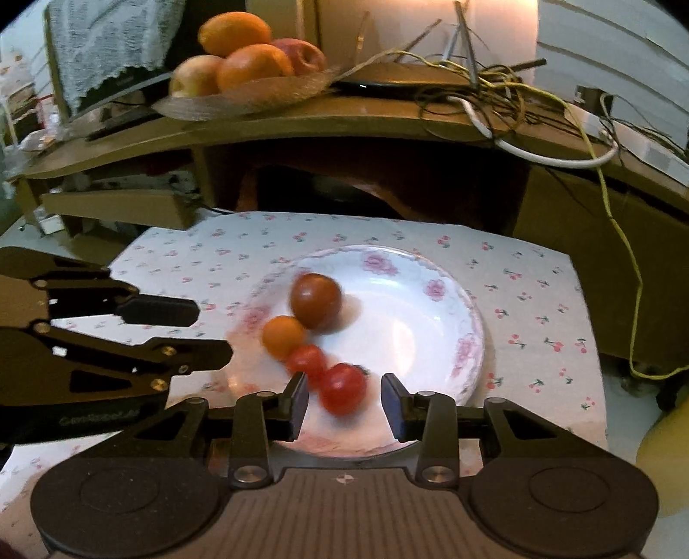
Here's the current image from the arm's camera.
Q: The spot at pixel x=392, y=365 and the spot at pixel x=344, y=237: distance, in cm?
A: 16.9 centimeters
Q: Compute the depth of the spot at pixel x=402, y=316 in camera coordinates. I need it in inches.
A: 9.9 inches
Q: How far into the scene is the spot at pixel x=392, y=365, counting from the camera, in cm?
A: 22.3 centimeters
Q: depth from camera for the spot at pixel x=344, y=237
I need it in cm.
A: 34.9 centimeters
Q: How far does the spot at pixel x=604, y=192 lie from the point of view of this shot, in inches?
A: 9.3 inches
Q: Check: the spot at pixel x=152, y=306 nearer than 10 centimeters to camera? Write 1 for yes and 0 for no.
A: 0
